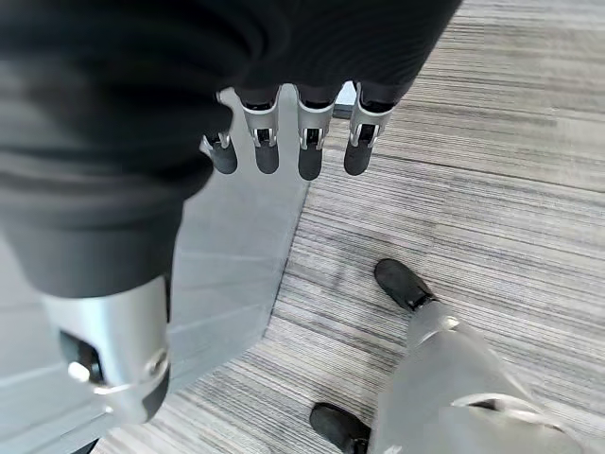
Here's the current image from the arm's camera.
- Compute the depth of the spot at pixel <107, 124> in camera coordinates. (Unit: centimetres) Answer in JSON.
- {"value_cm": 4.4}
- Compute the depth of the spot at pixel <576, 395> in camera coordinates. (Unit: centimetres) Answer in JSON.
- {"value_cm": 49.0}
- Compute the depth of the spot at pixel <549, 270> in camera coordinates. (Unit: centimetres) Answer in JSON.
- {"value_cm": 52.1}
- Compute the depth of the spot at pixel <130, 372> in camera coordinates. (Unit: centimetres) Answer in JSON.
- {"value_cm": 6.4}
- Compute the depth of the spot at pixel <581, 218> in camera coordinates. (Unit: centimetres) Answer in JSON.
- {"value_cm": 51.4}
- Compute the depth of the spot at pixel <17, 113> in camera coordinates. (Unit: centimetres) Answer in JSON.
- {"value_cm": 3.9}
